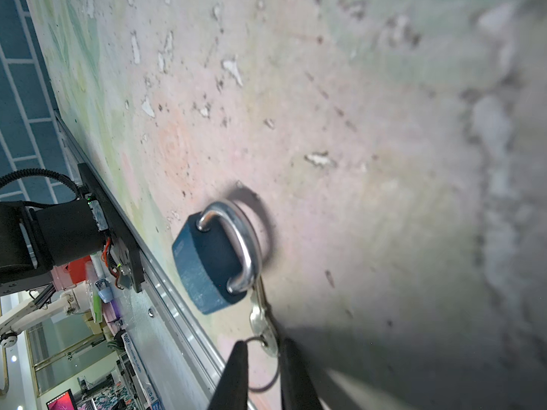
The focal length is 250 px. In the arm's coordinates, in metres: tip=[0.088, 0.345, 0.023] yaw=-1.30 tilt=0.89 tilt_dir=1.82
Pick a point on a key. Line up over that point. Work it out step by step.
Key: at (260, 315)
Where the gripper would land: (277, 338)
Offset right in the picture ≈ -0.006 m
Offset up in the picture ≈ 0.009 m
Picture right, in the arm's axes = (cos(yaw), sin(yaw)) = (cos(-1.30), sin(-1.30)) = (0.267, -0.964)
Picture up, in the arm's axes = (-sin(yaw), cos(yaw)) = (0.964, 0.267)
Move = offset right * picture right + offset up * picture up = -0.006 * (0.267, -0.964) + 0.009 * (0.964, 0.267) = (0.007, 0.008) m
New position = tip + move = (0.088, 0.345) + (0.007, 0.008) = (0.095, 0.353) m
Distance to move = sqrt(0.007^2 + 0.008^2) = 0.011 m
Lined up before the move (within 0.02 m)? 0.011 < 0.02, so yes
